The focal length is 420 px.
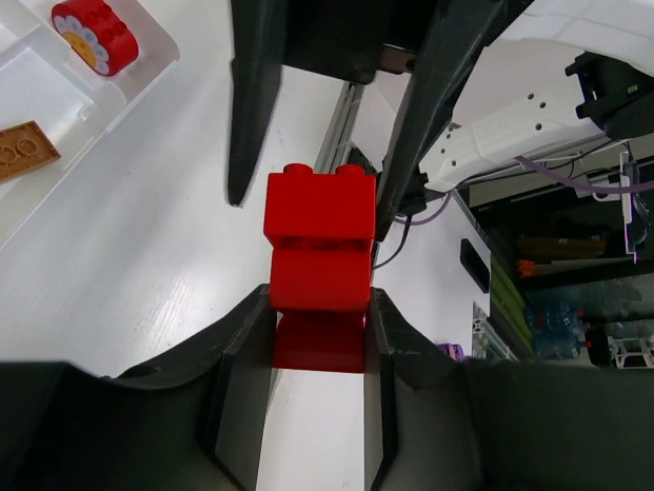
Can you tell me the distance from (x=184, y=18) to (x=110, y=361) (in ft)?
1.264

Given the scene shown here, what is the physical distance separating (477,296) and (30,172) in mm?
909

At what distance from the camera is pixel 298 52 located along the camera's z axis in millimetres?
174

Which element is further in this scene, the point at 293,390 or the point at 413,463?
the point at 293,390

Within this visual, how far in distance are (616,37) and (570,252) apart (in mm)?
4439

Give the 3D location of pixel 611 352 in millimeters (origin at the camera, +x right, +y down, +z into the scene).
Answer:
(2966, 1116, 4234)

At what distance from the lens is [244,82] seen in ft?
0.412

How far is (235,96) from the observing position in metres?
0.127

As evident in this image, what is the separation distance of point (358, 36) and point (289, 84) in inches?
18.64

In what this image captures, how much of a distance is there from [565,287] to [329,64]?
4701 millimetres

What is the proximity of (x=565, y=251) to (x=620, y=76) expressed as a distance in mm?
4327

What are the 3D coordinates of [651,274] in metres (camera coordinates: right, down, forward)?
(3.026, 0.271, 3.793)

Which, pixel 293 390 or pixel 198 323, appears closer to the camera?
pixel 198 323

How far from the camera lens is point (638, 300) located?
3950 millimetres

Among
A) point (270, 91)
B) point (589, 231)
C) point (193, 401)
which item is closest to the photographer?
point (193, 401)

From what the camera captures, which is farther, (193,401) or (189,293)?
(189,293)

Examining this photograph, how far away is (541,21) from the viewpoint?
26.4 cm

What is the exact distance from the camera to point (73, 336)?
1.033 ft

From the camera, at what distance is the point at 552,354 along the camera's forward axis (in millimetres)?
4216

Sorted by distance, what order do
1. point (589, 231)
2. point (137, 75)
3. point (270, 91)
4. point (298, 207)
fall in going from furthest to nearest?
1. point (589, 231)
2. point (137, 75)
3. point (270, 91)
4. point (298, 207)

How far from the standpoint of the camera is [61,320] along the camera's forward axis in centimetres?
31.2

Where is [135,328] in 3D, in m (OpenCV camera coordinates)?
(-0.165, 0.071, 0.354)

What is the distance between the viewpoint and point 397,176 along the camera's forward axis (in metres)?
0.131
